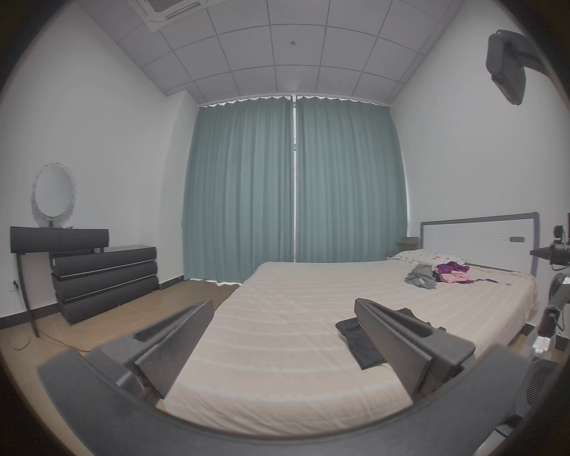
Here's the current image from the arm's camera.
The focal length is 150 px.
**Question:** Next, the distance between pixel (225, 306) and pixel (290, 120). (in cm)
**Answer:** about 234.7 centimeters

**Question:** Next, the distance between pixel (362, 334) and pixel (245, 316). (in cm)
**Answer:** about 41.2 centimeters

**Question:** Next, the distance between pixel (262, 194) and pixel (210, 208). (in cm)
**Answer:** about 75.0 centimeters

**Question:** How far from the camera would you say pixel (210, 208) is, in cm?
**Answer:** about 200.1 centimeters

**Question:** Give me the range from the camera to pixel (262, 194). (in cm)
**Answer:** about 195.6 centimeters

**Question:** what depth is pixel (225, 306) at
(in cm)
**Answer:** about 59.9 centimeters

